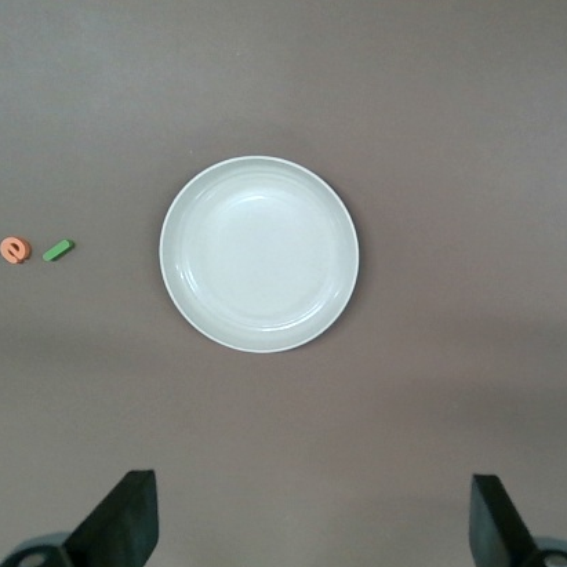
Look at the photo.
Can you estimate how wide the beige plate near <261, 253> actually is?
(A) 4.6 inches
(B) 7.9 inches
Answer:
B
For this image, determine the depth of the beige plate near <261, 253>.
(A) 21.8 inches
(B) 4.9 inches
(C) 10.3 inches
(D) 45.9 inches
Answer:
A
